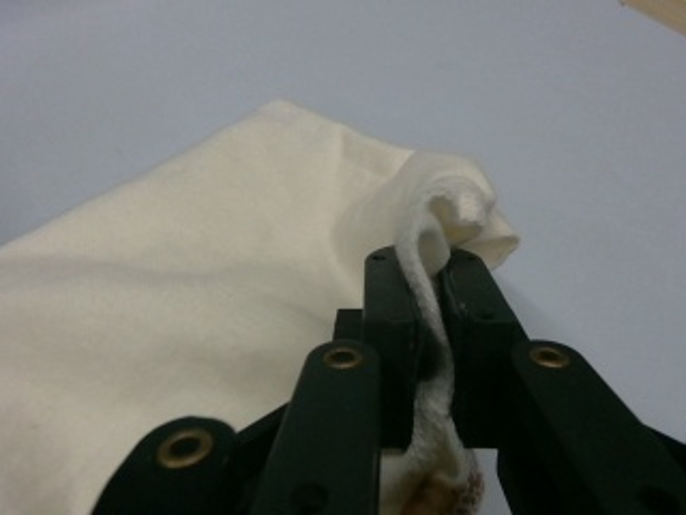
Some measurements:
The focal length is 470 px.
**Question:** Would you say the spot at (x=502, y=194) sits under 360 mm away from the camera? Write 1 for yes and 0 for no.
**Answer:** 1

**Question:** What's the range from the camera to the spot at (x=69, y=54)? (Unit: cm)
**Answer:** 23.6 cm.

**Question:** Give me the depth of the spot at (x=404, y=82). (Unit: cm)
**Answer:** 23.4 cm.

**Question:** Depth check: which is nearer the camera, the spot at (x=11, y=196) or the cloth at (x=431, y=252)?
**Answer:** The cloth at (x=431, y=252).

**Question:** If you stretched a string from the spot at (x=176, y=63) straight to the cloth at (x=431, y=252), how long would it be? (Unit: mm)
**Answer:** 198 mm.

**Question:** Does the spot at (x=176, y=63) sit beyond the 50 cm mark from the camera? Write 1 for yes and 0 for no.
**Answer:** 0

